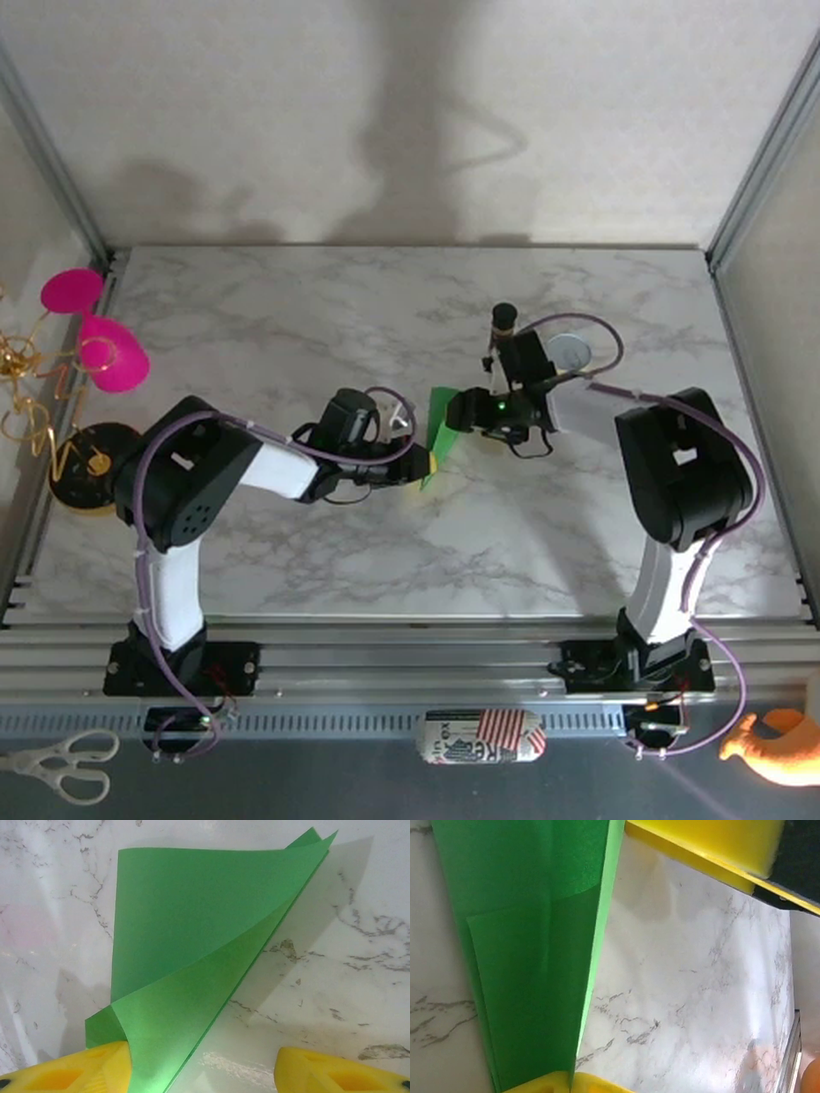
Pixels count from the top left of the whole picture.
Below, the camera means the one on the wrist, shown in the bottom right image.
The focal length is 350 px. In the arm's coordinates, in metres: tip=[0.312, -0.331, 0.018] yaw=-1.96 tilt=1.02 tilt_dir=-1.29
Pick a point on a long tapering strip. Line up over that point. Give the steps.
Long tapering strip: pixel (528, 933)
Where the gripper would land: (548, 1086)
Error right in the picture ≈ -0.012 m
Error up in the picture ≈ 0.043 m
Picture right, in the arm's axes = (cos(yaw), sin(yaw)) = (cos(-1.96), sin(-1.96)) = (-0.379, -0.925)
Picture up, in the arm's axes = (-sin(yaw), cos(yaw)) = (0.925, -0.379)
Move = error right × picture right + error up × picture up = -0.012 × (-0.379, -0.925) + 0.043 × (0.925, -0.379) = (0.044, -0.005) m
New position = tip + move = (0.312, -0.331) + (0.044, -0.005) = (0.356, -0.336) m
Distance to move = √(0.044² + (-0.005)²) = 0.044 m
Lined up before moving (within 0.02 m)? 0.044 ≥ 0.02, so no
